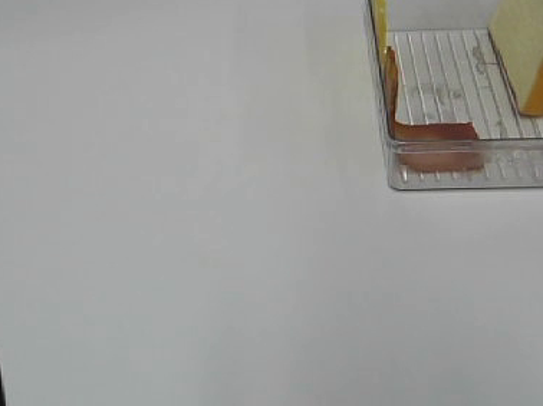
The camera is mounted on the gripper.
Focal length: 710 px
Would you say the point at (72, 286) is behind the point at (311, 112), depth-wise, from the camera's view?
No.
How far away does the point at (527, 356) sit from the point where this was shot? Measure in meters.
0.386
depth of the point at (335, 240)
Measure in meters.
0.441
Tell me the distance from the camera to the point at (520, 86). Measure in meters.
0.505
Taking 0.3 metres as the threshold, is the point at (292, 154) beyond it from the camera?
Yes.
